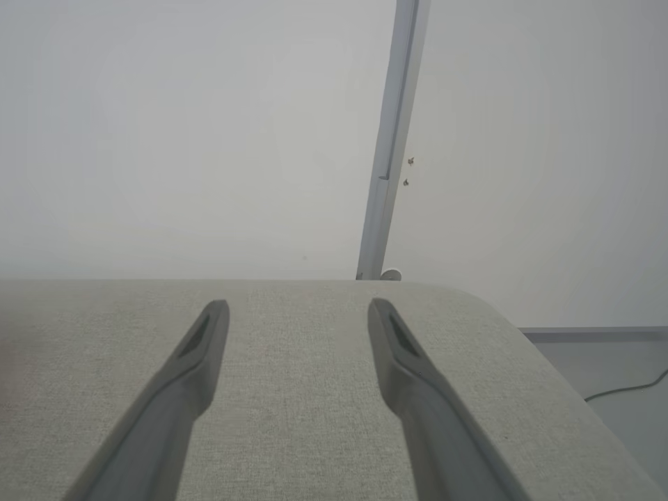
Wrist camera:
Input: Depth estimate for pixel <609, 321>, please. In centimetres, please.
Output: Depth: 94.6 centimetres.
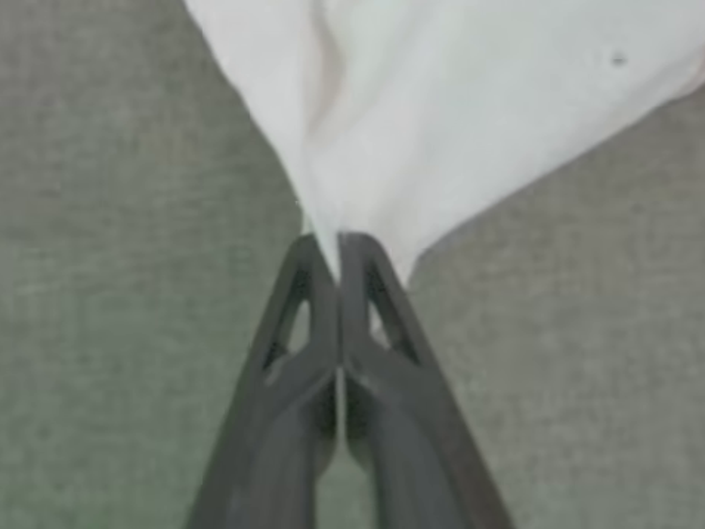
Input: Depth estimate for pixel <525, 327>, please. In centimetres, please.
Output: Depth: 14.3 centimetres.
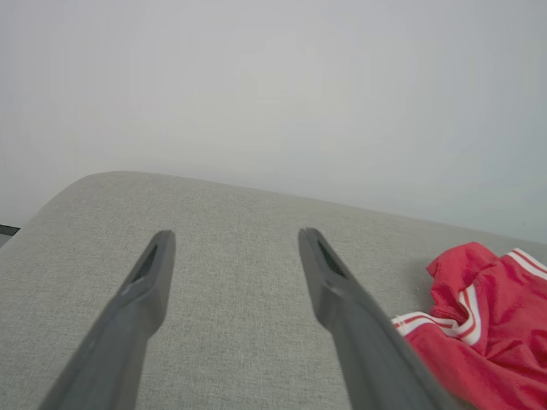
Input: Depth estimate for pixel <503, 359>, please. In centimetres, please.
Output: Depth: 25.4 centimetres.
